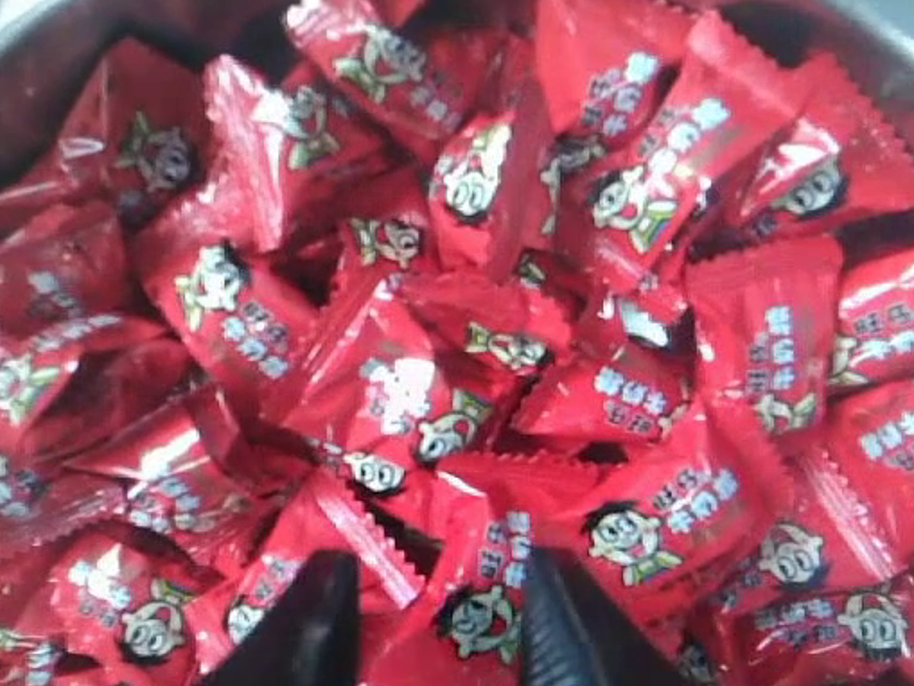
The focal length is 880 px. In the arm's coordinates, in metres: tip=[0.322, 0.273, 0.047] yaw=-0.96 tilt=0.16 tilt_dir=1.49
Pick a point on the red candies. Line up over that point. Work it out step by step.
Red candies: at (413, 395)
Where the gripper would land: (459, 533)
Gap right in the image ~ -0.009 m
Gap up in the image ~ 0.021 m
Image right, in the arm's axes = (cos(yaw), sin(yaw)) = (cos(-0.96), sin(-0.96)) = (0.574, -0.819)
Image up, in the arm's axes = (-sin(yaw), cos(yaw)) = (0.819, 0.574)
Move = gap right * image right + gap up * image up = -0.009 * (0.574, -0.819) + 0.021 * (0.819, 0.574) = (0.012, 0.019) m
New position = tip + move = (0.322, 0.273) + (0.012, 0.019) = (0.334, 0.292) m
Distance to move = sqrt(0.012**2 + 0.019**2) = 0.022 m
Lined up already (within 0.02 m)? 0.022 >= 0.02, so no
